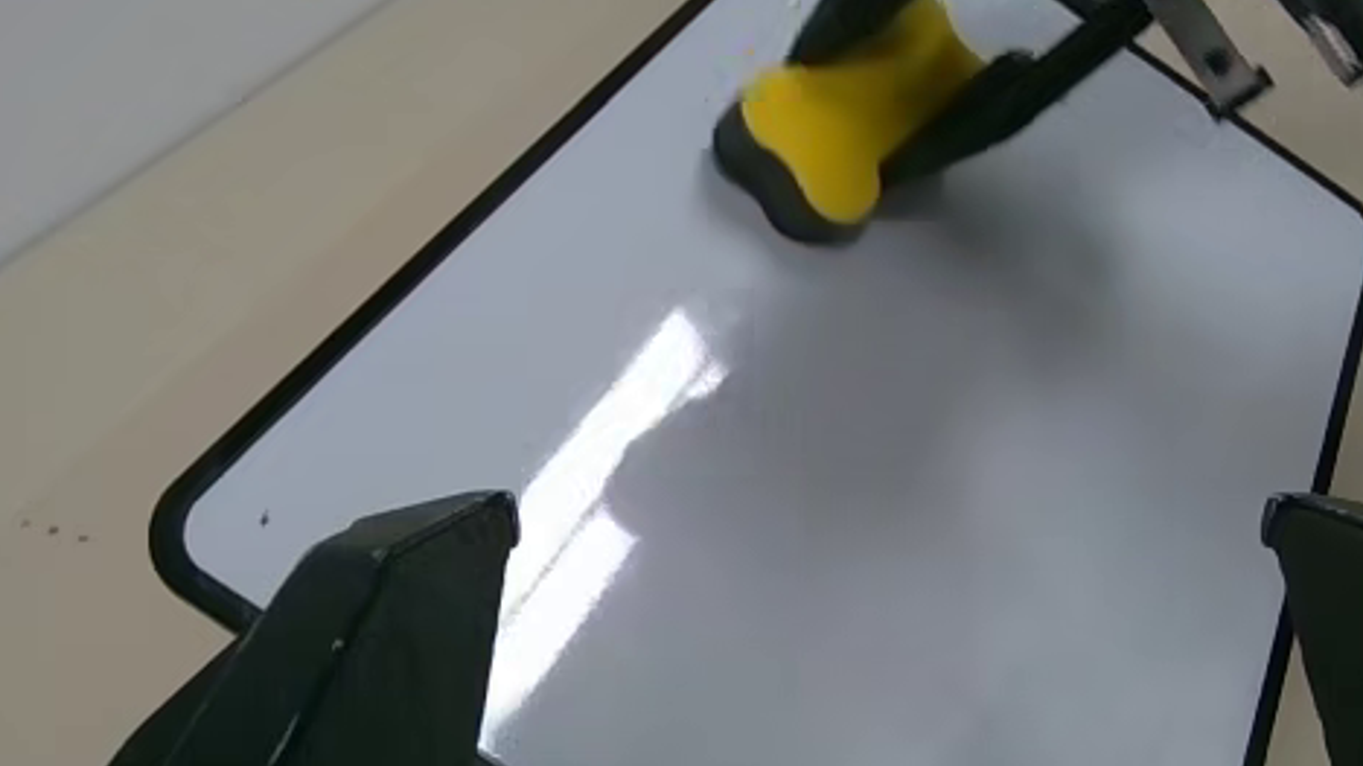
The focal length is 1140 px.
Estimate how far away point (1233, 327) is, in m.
0.304
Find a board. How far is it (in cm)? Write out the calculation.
Position in the image: (895, 639)
Opposite edges: (480, 201), (1270, 711)
Size in pixels = √((1270 − 480)² + (711 − 201)²) = 940 px
True size ≈ 20.3 cm
Distance from the camera = focal length × true size / size in pixels = 1140 × 20.3 / 940 = 24.6 cm
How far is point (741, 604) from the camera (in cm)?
21.7
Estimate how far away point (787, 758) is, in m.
0.207
